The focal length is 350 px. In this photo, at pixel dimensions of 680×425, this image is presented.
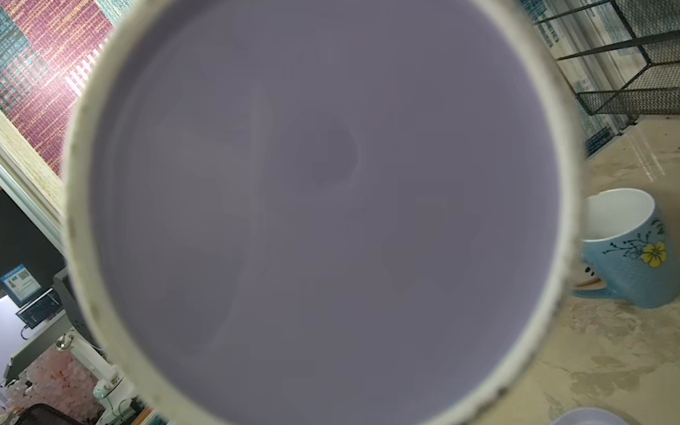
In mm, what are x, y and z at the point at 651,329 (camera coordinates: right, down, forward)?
(318, 110, 398)

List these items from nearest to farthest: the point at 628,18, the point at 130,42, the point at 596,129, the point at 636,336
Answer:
the point at 130,42 < the point at 636,336 < the point at 628,18 < the point at 596,129

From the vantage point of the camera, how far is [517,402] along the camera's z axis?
0.425 metres

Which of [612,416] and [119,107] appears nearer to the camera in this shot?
[119,107]

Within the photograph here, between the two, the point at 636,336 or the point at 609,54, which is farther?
the point at 609,54

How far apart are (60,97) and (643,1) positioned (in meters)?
1.011

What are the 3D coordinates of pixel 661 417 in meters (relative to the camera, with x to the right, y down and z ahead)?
(0.275, 0.164, 0.340)

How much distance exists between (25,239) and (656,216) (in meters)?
1.066

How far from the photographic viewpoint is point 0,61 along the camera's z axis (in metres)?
0.586

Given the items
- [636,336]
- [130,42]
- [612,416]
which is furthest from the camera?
[636,336]

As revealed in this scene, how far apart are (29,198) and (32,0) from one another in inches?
13.66

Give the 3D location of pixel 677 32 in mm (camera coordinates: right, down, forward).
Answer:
(482, -245, 530)

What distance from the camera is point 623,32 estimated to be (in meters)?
0.615

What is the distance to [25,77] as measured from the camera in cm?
59.8

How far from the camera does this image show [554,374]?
423 millimetres

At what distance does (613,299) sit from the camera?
0.422 meters

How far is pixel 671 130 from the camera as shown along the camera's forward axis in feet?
1.976

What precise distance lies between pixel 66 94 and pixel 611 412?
906 millimetres

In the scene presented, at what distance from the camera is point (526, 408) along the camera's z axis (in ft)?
1.360

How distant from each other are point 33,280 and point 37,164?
26.7 centimetres

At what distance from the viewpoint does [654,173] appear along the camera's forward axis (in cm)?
55.6

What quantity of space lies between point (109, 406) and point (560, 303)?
1489 millimetres
